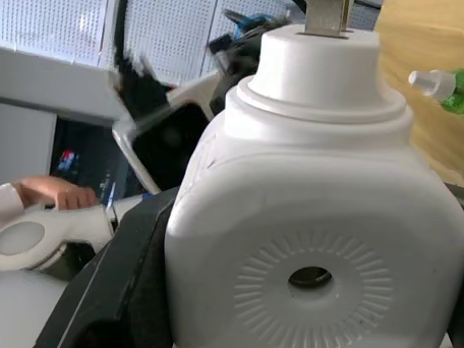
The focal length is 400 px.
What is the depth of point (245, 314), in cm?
7.7
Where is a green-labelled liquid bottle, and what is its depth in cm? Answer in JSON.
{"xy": [462, 92], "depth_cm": 38.6}
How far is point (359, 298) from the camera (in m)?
0.076
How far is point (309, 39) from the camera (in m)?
0.069
